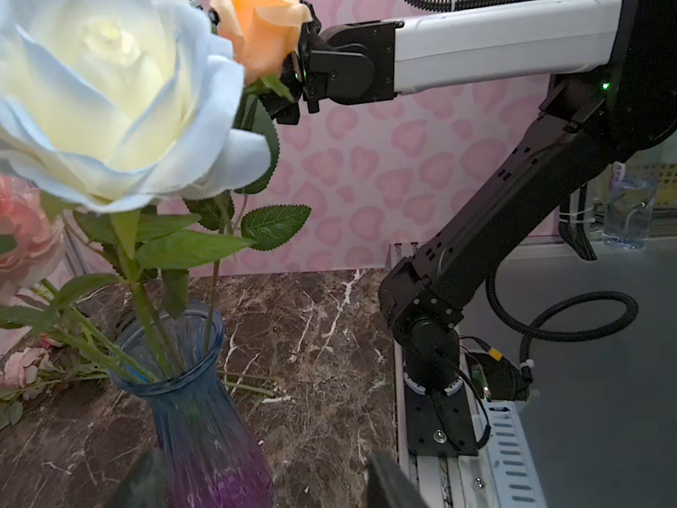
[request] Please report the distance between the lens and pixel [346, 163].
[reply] 77.9 cm
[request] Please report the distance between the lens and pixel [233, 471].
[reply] 38.7 cm
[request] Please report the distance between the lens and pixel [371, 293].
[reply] 73.4 cm
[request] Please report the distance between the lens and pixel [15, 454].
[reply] 52.2 cm
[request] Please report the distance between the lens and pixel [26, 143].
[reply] 9.2 cm
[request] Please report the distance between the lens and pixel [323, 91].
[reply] 34.9 cm
